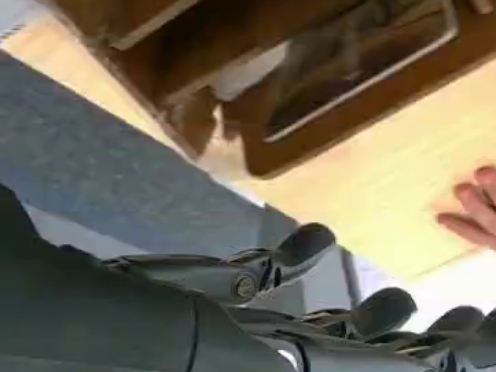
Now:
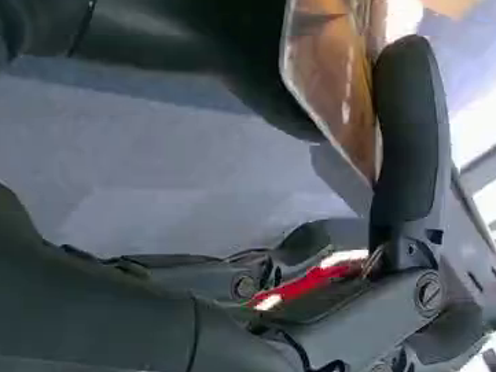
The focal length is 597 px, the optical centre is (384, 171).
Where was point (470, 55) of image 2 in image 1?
hidden
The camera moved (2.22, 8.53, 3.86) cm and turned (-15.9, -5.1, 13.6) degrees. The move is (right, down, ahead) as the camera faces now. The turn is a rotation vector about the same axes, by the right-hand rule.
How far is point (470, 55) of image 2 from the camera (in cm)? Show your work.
In image 1: hidden, so can't triangulate
Depth by eye ≈ 239.3 cm
